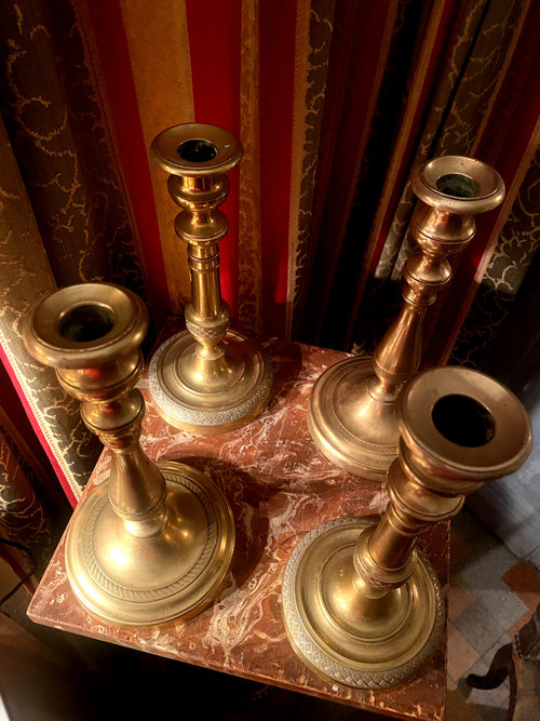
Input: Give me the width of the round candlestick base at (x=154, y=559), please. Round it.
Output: Around 12 cm across.
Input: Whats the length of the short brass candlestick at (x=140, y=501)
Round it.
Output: Roughly 24 cm.
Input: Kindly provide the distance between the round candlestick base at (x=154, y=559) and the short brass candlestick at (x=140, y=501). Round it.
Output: Approximately 5 cm.
